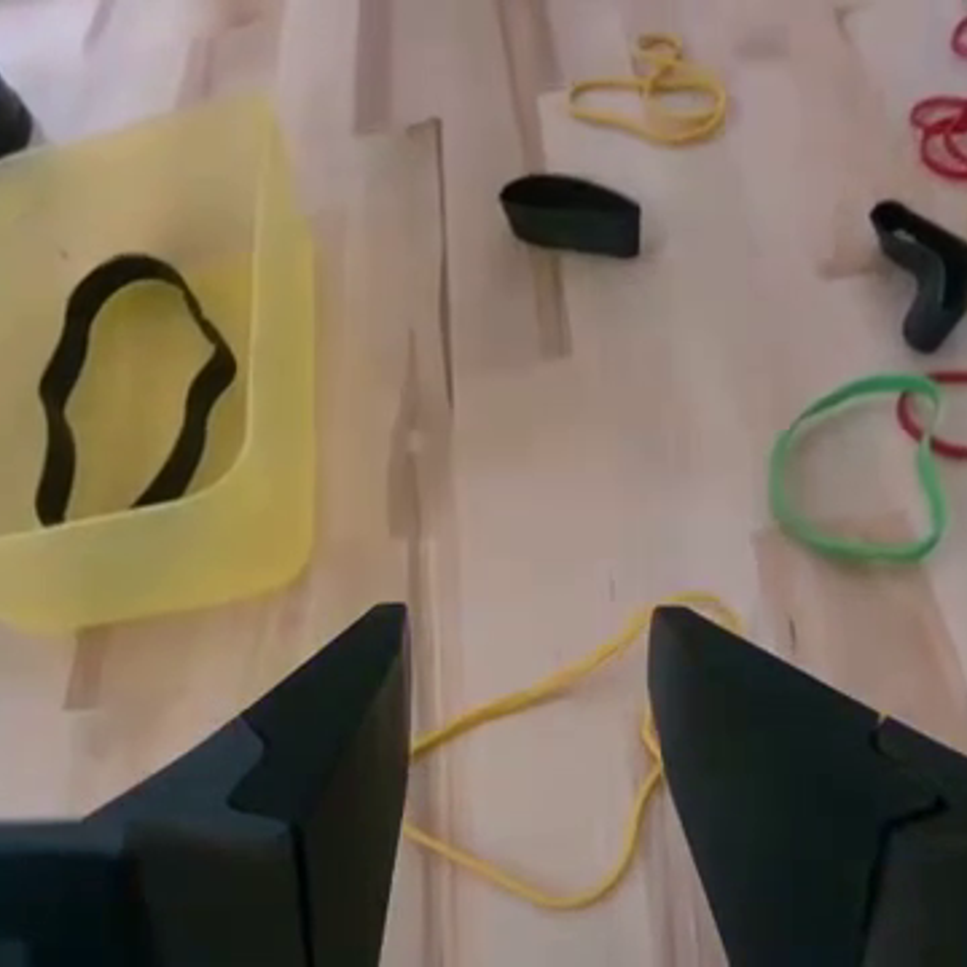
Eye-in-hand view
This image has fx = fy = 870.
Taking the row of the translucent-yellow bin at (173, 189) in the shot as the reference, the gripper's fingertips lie below it.
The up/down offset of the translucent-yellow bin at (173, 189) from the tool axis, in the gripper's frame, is 5 centimeters up.
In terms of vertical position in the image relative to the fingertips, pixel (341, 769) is further down.
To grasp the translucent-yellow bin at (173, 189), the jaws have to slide left.
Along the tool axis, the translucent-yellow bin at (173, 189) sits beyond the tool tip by 28 centimeters.
